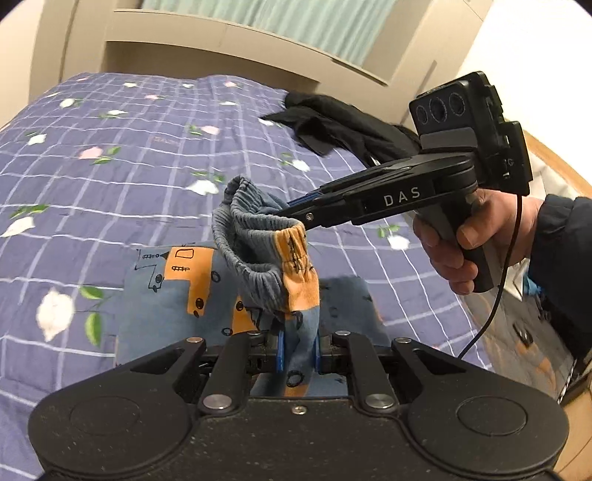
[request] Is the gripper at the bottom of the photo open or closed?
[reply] Nearly closed, pinching cloth
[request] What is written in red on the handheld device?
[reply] The lettering is white, reading DAS.
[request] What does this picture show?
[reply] A black gripper in front of a bed pinches a grey-blue garment with orange vehicle prints, while a person's hand holds a second black gripper device that also reaches the cloth.
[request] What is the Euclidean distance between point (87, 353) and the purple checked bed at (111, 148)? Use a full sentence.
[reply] As the crow flies, point (87, 353) to the purple checked bed at (111, 148) is 38.0 centimetres.
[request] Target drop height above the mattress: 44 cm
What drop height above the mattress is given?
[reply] The given drop height is 44 cm.
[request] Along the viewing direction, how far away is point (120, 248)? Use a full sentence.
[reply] Point (120, 248) has a depth from the camera of 26.0 centimetres.
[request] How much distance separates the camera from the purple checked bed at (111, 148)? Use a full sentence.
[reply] Seen from the camera, the purple checked bed at (111, 148) lies at a depth of 38.2 centimetres.
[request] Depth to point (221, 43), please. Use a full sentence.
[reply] The estimated depth of point (221, 43) from the camera is 115.4 centimetres.
